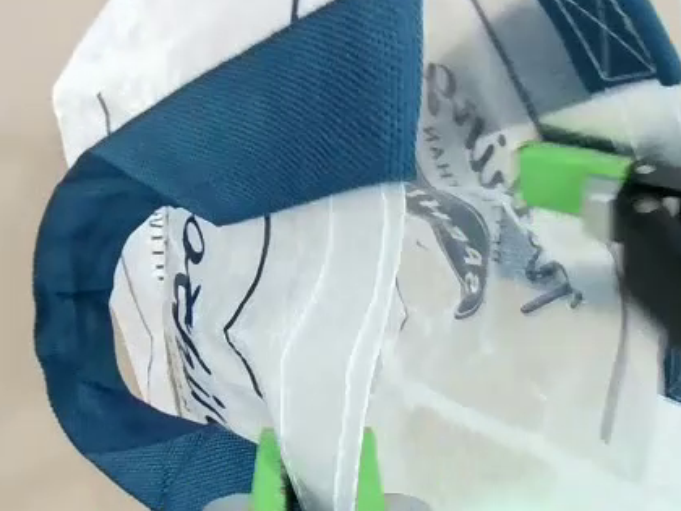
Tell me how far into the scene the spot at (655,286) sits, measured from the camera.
14.2 cm

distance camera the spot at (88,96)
31.0 cm

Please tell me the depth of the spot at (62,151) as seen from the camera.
33.8 cm

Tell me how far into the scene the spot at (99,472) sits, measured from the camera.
35.9 cm

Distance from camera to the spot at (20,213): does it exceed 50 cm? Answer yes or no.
No

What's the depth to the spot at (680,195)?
14.3 cm

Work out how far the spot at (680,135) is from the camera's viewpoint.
15.2 cm

